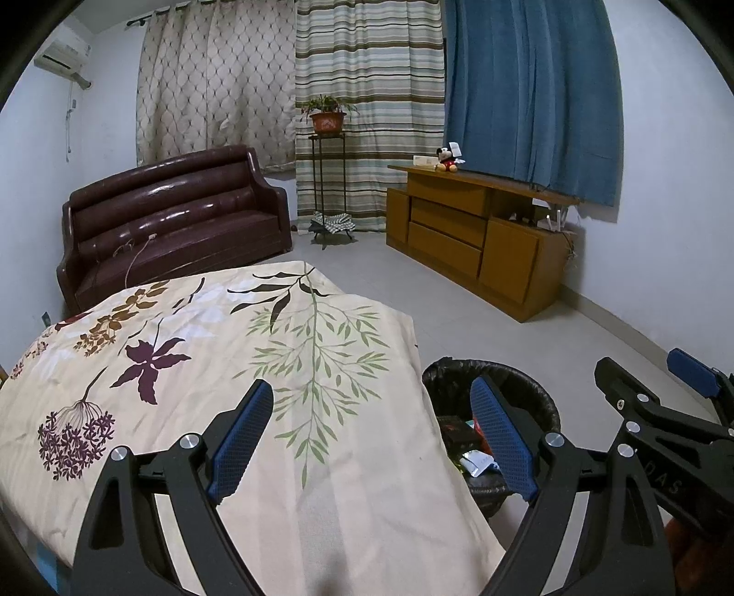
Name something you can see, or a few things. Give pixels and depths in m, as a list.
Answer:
- bin [542, 394]: 0.371 m
- floral bed cover [220, 349]: 0.317 m

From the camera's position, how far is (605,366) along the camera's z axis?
11.6 cm

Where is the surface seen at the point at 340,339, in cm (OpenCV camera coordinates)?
(-3.8, 3.7, 33.7)

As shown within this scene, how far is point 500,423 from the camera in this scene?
0.274 feet

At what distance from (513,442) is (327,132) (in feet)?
7.717

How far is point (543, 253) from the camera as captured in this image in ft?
3.879

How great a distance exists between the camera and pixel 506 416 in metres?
0.083

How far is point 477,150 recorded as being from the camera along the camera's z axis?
5.797 ft

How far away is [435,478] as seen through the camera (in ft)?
0.620

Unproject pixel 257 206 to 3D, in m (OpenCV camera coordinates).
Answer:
(-0.983, -0.880, 2.182)

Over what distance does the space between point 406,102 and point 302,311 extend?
237.5 centimetres

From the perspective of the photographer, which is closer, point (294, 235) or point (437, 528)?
point (437, 528)

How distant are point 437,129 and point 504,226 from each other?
1.355 metres

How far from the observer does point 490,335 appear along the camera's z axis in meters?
1.302

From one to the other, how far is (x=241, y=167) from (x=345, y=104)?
108.7 cm

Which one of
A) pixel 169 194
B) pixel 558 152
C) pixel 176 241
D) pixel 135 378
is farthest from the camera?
pixel 169 194

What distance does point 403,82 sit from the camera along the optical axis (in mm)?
1823

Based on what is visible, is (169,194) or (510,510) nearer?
(510,510)
